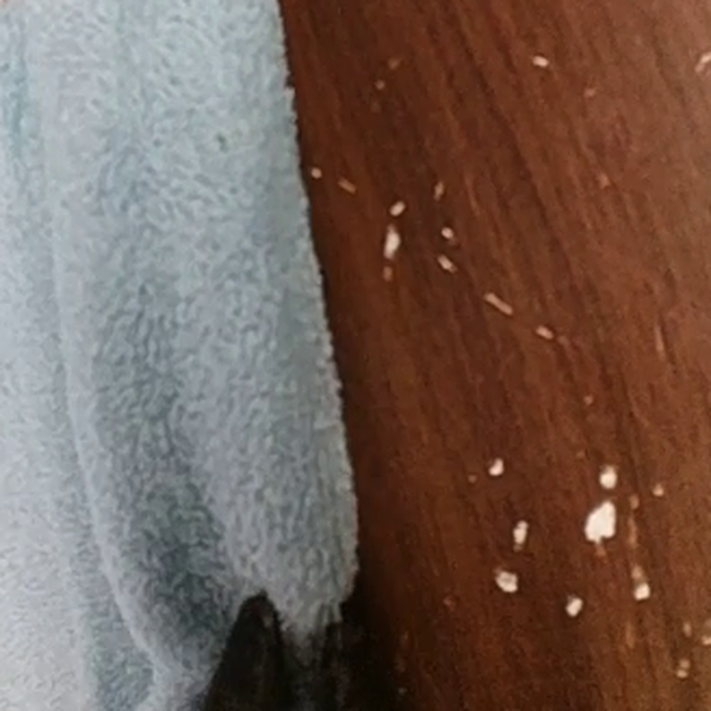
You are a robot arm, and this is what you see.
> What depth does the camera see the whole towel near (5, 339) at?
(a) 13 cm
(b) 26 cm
(a)
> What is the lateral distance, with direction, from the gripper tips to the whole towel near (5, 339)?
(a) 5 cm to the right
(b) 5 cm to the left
(b)
